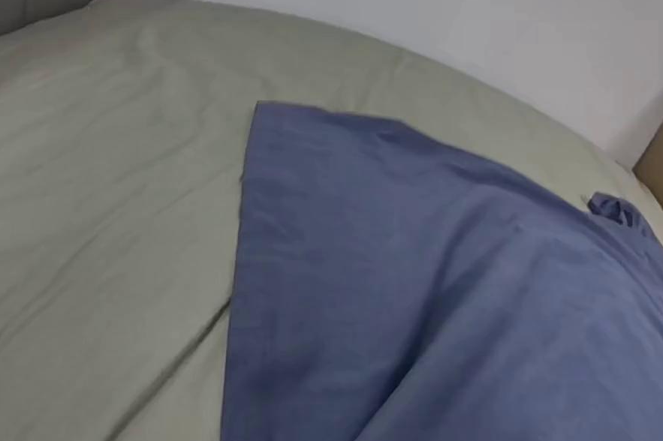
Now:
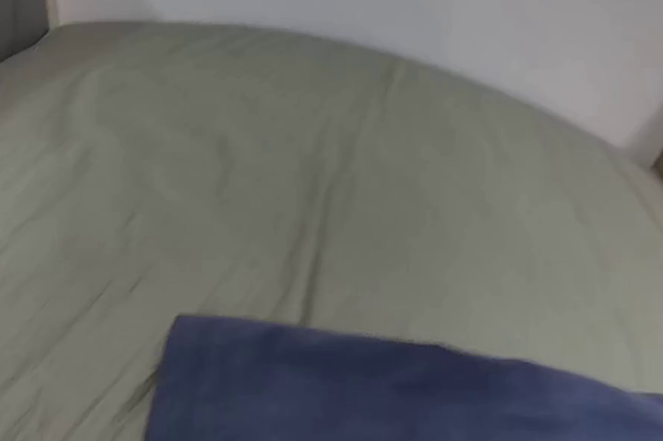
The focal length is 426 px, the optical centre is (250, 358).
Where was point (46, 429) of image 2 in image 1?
[151, 201]
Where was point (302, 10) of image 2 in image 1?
[325, 2]
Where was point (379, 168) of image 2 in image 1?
[386, 111]
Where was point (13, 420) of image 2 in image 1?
[123, 195]
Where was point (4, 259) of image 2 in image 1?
[103, 120]
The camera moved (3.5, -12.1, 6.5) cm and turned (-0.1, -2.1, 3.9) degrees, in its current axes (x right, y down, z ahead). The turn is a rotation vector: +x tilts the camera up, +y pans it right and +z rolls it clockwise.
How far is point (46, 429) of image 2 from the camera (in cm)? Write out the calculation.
Same point in image 1: (151, 201)
Lens distortion: too large to triangulate
Estimated depth: about 17.5 cm
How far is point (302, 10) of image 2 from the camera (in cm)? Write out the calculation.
Same point in image 1: (325, 2)
Lens distortion: too large to triangulate
Estimated depth: about 66.5 cm
